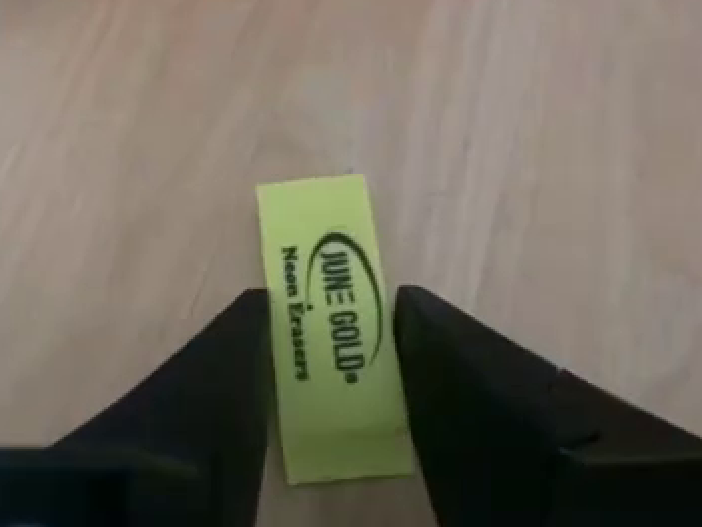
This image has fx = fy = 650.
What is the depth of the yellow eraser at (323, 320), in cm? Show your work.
True span ≈ 4.6 cm
Opposite edges: (301, 178), (349, 479)
Apparent span = √((349 - 301)² + (479 - 178)²) = 305 px
Distance from the camera = focal length × true span / apparent span = 650 × 4.6 / 305 = 9.8 cm
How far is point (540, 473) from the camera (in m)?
0.06
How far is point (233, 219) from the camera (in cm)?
11.1
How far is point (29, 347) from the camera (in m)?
0.10
